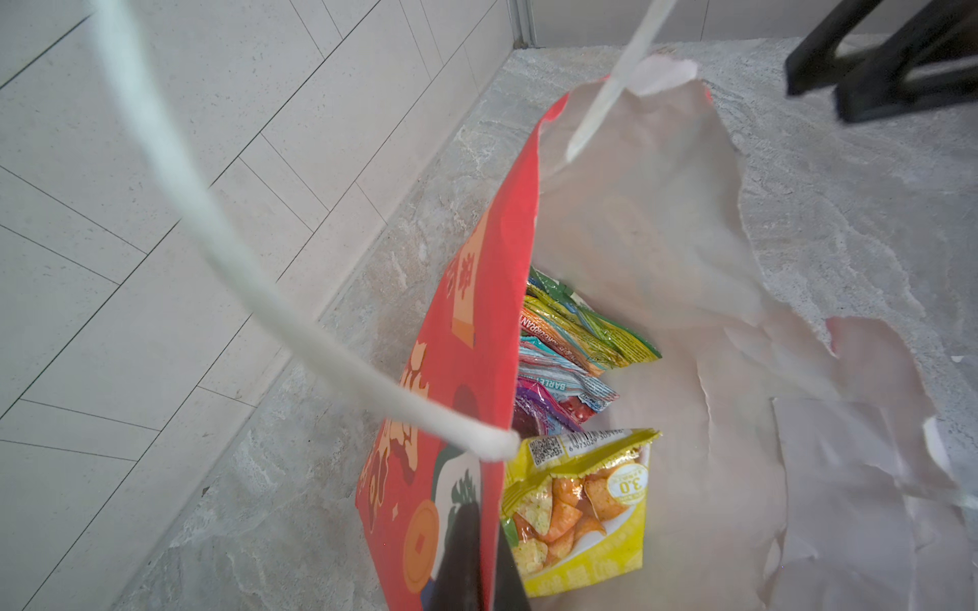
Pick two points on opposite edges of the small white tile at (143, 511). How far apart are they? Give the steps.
Actual size ≈ 8.2 cm
Edges: (116, 490), (166, 529)
Apparent size = √((166 - 116)² + (529 - 490)²) = 63 px
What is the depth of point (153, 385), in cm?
39.3
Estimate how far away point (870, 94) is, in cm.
12.5
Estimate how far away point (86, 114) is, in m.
0.30
